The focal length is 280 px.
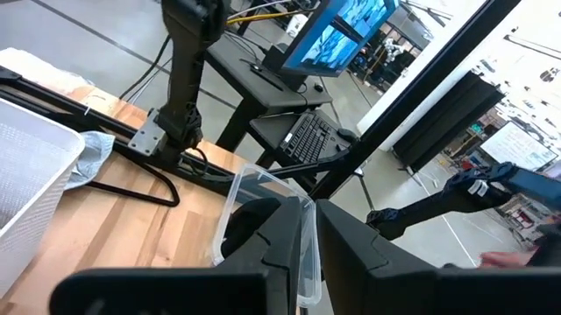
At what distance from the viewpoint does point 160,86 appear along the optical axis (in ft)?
7.852

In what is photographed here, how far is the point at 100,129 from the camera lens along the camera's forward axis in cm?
59.8

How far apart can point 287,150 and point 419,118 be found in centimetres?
431.8

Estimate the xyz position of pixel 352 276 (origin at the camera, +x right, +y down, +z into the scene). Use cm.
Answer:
(1.7, 2.8, 6.8)

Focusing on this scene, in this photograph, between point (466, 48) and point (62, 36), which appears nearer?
point (466, 48)

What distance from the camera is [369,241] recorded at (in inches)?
2.77

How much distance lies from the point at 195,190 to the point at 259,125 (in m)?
0.345

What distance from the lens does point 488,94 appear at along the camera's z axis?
12.123 ft

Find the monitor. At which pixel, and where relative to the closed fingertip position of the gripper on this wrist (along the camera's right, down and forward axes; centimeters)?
[337, 35], offset (17.6, -44.2, 84.7)

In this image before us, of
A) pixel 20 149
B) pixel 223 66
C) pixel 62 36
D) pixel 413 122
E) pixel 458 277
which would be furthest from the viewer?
pixel 413 122

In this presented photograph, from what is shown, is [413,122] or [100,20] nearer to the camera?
[100,20]

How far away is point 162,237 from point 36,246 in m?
0.191

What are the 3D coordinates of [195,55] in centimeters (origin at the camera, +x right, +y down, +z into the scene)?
(-13.2, -15.7, 42.4)

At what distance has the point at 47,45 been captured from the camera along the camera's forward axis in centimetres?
194.3

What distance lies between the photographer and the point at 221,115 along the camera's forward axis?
2.514m

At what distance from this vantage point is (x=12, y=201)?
0.350 metres

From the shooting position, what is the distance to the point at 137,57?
246.7cm

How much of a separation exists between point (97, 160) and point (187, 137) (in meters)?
0.169
